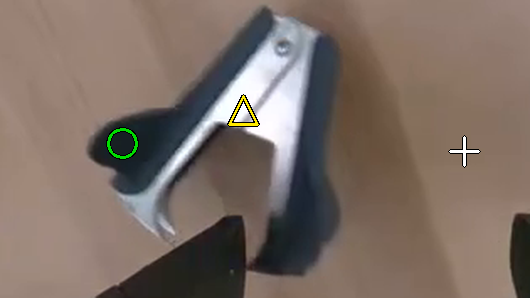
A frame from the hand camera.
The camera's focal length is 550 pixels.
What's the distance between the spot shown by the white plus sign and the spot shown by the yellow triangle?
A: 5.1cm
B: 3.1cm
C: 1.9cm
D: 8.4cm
A
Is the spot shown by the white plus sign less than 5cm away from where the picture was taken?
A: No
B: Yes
A
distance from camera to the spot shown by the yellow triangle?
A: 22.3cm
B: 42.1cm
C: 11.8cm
C
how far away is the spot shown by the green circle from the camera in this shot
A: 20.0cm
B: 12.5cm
B
